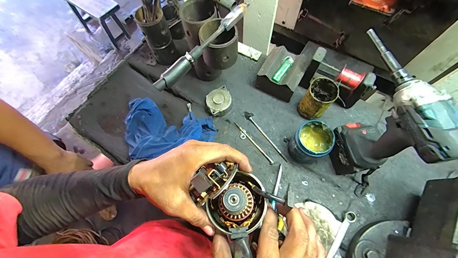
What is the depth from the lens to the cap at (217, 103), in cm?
61.6
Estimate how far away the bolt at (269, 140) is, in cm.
57.6
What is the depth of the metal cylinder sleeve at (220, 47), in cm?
47.8
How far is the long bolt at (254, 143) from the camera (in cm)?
57.8
